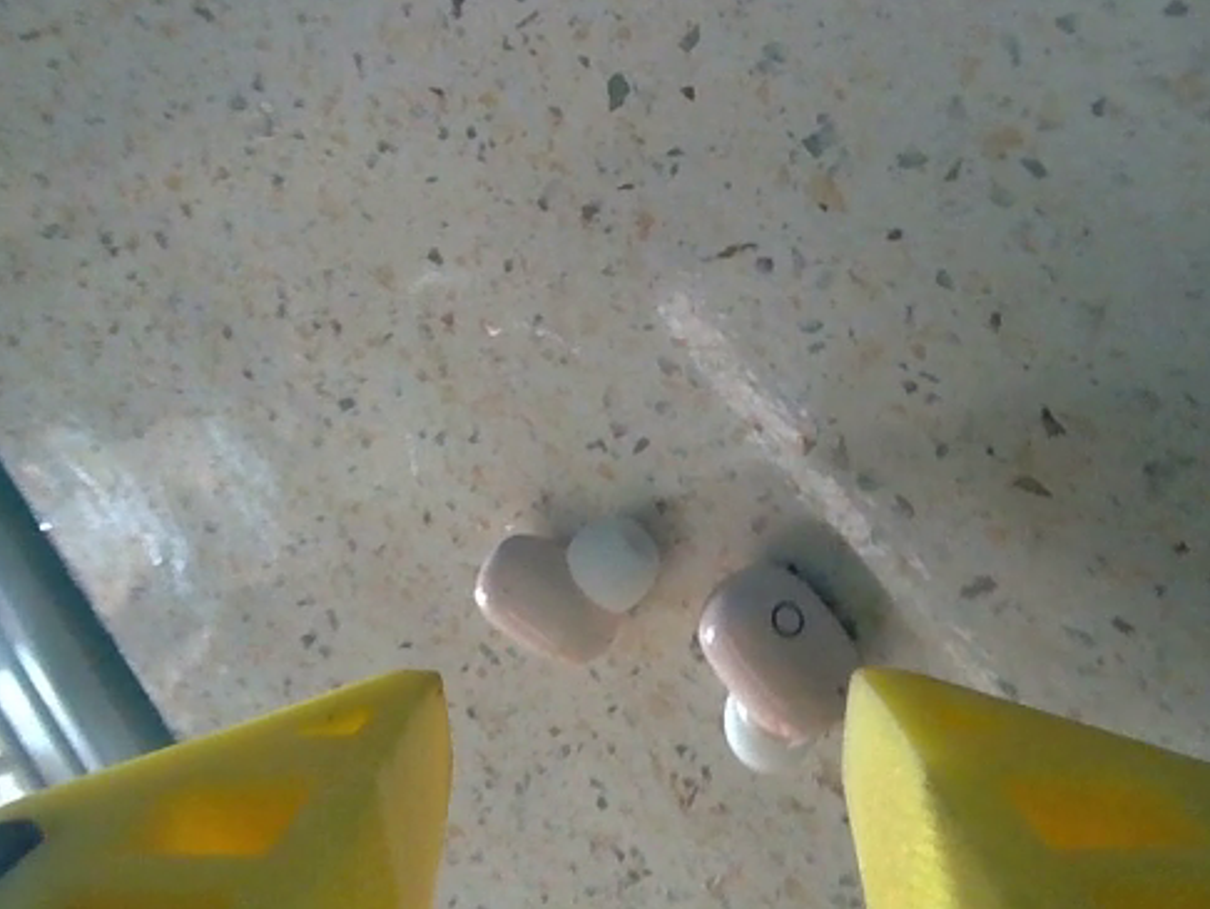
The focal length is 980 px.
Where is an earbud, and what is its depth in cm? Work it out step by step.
Location: (558, 601)
Edges: (518, 641), (611, 518)
Apparent size = sqrt((611 - 518)**2 + (641 - 518)**2) = 154 px
Physical size ~ 2.1 cm
Distance = focal length * physical size / apparent size = 980 * 2.1 / 154 = 13.4 cm
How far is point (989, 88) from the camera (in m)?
0.10
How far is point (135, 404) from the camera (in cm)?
20.0
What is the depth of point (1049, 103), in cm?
9.5
